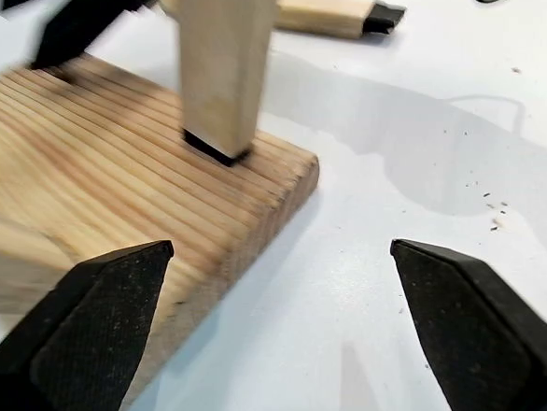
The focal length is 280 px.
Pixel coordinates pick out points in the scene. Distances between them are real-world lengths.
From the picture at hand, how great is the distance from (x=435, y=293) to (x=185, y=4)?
143 millimetres

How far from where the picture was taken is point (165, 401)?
4.16 inches

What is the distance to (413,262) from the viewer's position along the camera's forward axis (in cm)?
8.4

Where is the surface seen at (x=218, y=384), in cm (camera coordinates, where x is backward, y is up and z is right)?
(-10.9, -7.3, -2.2)

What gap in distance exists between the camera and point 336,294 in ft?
0.43

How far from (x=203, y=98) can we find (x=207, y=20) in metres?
0.03

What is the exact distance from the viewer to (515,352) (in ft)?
0.16

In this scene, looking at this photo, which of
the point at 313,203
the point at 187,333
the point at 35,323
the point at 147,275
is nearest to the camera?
the point at 35,323

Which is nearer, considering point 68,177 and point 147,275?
point 147,275

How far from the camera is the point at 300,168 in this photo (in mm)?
155

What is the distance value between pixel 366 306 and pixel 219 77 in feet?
0.41

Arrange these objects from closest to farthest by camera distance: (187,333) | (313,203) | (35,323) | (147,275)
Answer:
(35,323)
(147,275)
(187,333)
(313,203)

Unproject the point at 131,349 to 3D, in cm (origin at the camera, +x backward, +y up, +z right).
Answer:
(-7.2, -3.8, -3.8)

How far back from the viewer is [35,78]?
21.9cm

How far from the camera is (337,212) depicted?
6.28 inches

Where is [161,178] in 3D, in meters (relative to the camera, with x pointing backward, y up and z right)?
(-0.150, 0.014, -0.059)

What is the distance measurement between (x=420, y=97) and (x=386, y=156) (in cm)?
6.9

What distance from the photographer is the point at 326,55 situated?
261mm

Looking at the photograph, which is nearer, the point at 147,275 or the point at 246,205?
the point at 147,275

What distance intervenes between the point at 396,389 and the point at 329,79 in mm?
216

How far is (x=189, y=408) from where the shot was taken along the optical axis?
0.10 meters

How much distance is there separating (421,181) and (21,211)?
0.707 ft

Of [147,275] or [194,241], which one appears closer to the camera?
[147,275]
